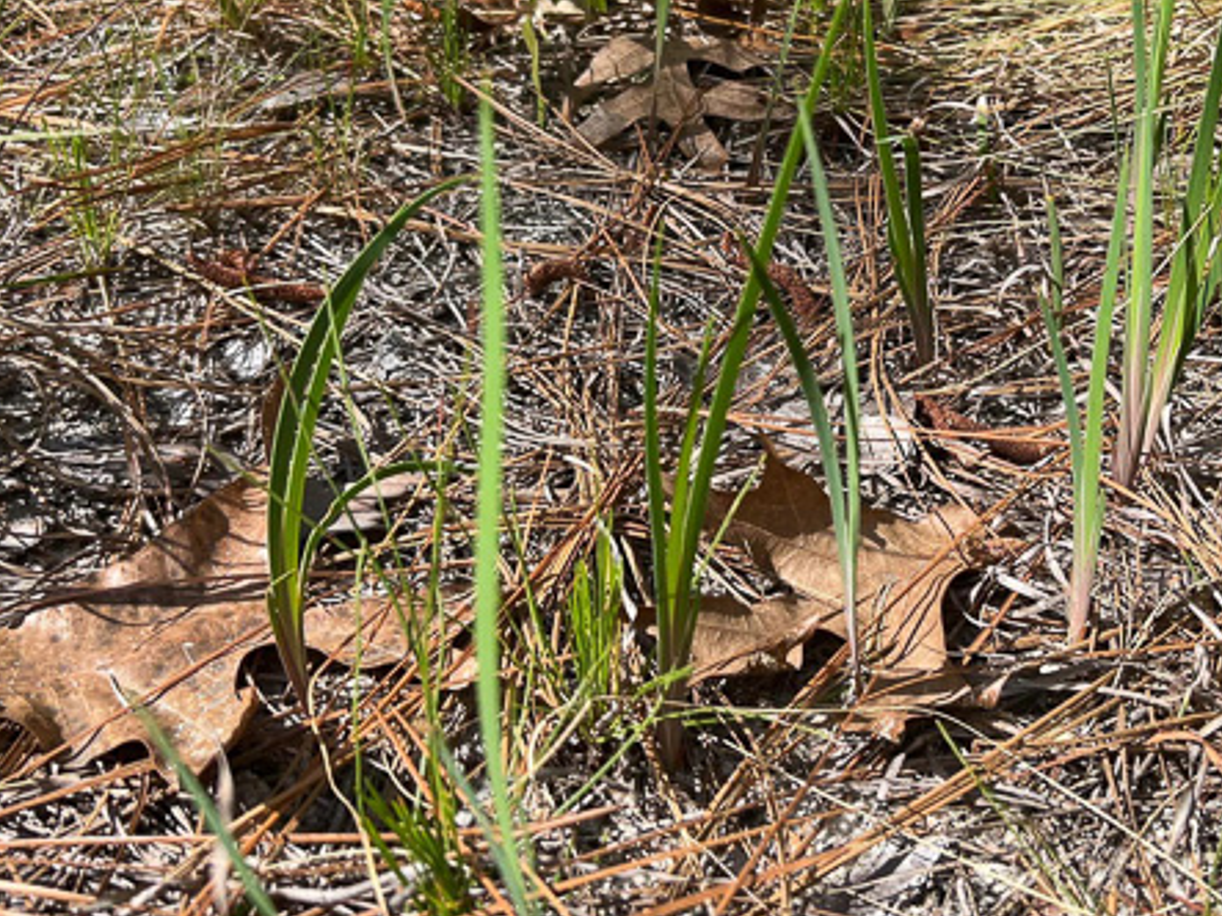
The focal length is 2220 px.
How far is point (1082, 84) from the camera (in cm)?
88.2
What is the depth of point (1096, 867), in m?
0.585
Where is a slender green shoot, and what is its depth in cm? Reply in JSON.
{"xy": [486, 616], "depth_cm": 46.2}
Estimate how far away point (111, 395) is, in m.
0.688
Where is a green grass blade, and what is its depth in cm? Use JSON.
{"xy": [302, 442], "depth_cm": 56.2}
